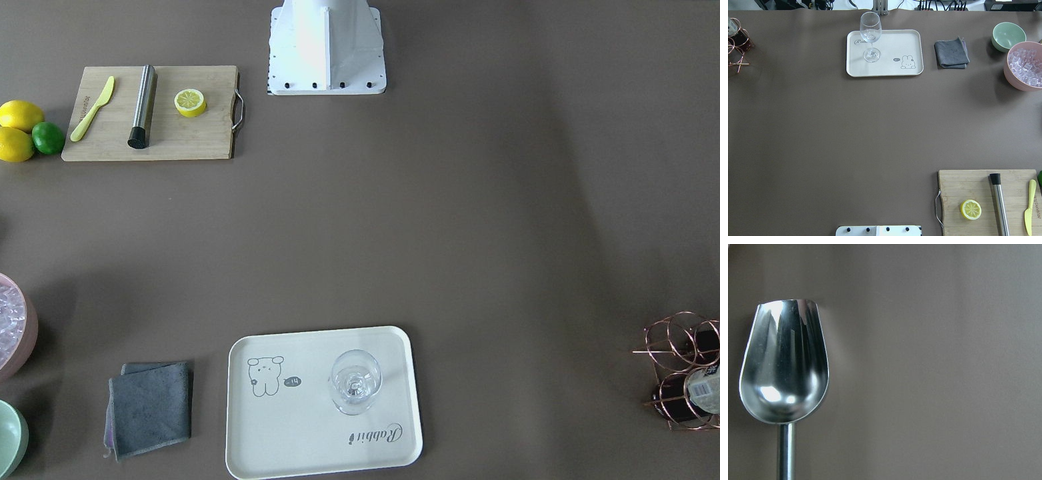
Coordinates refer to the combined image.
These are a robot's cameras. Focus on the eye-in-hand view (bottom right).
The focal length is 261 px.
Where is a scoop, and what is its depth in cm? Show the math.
Position in the image: (783, 363)
Opposite edges: (738, 387), (819, 405)
Size in pixels = √((819 - 738)² + (405 - 387)²) = 83 px
Real size ≈ 8.7 cm
Distance = focal length × real size / size in pixels = 261 × 8.7 / 83 = 27.4 cm
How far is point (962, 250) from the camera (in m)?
0.32
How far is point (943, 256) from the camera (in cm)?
32.0
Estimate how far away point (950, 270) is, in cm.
32.0
